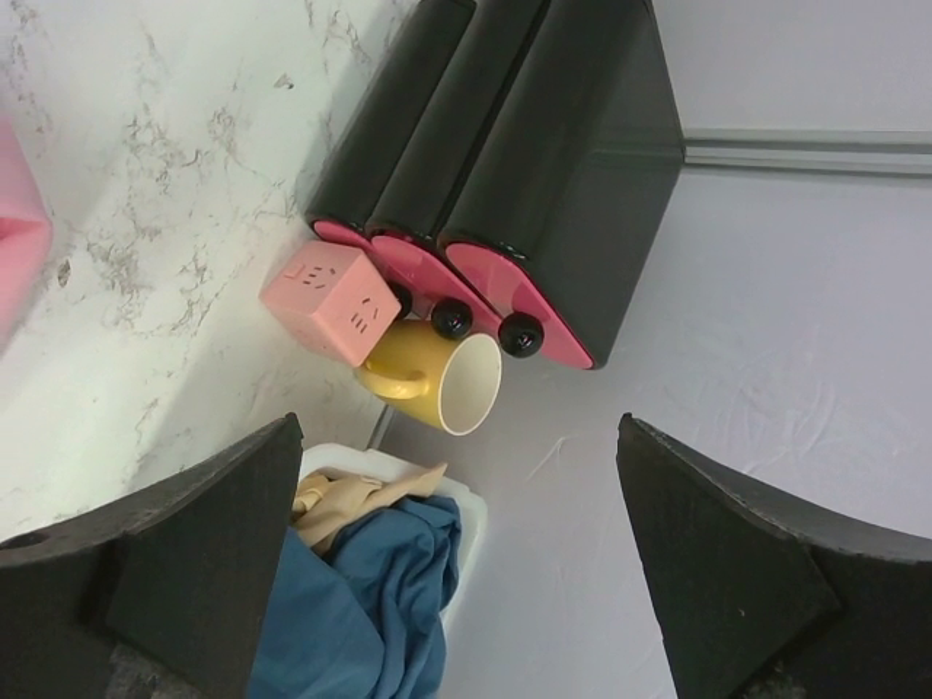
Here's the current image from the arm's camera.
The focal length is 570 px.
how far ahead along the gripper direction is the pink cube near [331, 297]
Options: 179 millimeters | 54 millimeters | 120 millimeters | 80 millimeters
179 millimeters

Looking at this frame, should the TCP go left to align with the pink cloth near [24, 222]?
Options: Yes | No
Yes

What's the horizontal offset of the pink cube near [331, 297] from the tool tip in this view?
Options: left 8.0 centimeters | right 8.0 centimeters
left 8.0 centimeters

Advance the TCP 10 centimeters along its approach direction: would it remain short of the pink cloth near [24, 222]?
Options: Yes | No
No

